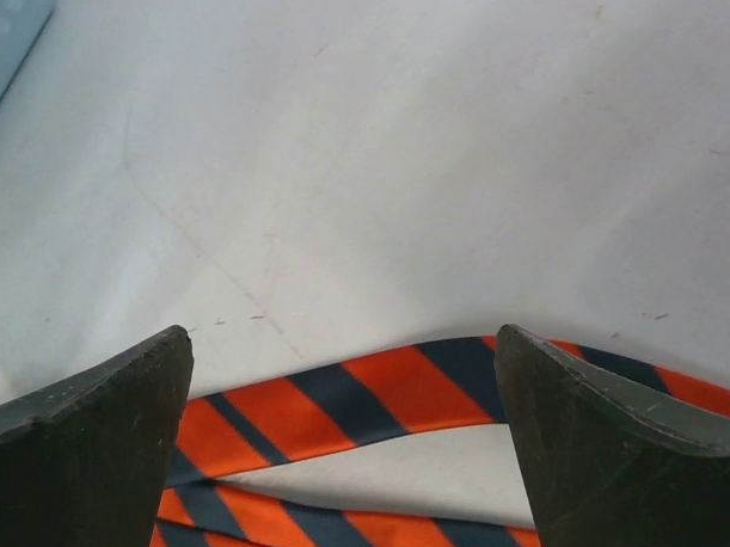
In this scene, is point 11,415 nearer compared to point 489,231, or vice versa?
point 11,415

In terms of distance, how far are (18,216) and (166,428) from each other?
222 millimetres

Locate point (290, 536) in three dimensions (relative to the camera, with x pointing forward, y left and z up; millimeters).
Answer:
(203, 30, -105)

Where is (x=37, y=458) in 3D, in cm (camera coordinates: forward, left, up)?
(7.4, 4.9, -2.8)

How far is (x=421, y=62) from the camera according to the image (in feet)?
0.73

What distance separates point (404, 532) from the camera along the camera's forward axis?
0.19m

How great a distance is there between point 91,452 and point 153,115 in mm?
216

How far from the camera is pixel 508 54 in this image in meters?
0.21

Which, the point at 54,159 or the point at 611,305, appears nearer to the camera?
the point at 611,305

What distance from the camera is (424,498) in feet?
0.64

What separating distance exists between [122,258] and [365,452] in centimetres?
15.4

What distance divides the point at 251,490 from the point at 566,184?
0.587ft

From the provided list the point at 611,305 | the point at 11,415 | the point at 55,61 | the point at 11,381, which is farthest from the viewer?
the point at 55,61

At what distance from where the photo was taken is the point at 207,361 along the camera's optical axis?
0.761 ft

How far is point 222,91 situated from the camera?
25.2cm

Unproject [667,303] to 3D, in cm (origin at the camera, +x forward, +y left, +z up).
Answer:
(18.4, -10.6, -1.1)

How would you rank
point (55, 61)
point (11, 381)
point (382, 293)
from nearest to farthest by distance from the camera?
point (382, 293) → point (11, 381) → point (55, 61)

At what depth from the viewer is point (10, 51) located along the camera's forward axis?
28.5cm

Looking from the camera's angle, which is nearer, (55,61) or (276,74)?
(276,74)

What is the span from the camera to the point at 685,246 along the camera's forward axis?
185 millimetres

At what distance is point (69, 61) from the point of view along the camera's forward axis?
0.939 ft

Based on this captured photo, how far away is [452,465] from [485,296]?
65 mm

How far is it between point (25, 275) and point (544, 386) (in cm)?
27.6
